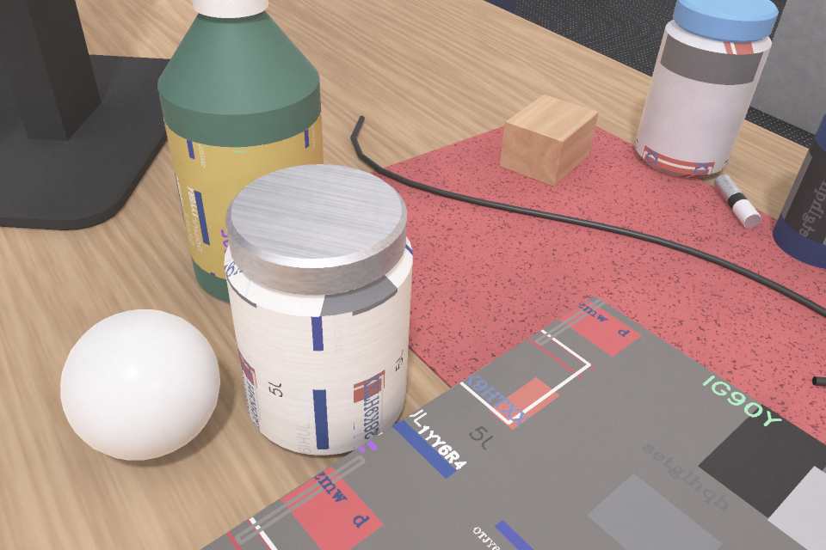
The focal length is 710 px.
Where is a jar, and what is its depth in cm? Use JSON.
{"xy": [320, 305], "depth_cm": 23.0}
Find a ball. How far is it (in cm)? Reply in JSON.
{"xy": [139, 384], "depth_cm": 24.4}
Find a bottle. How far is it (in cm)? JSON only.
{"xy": [234, 119], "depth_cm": 28.5}
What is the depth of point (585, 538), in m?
0.236
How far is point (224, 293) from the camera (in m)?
0.346
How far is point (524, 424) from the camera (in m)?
0.272
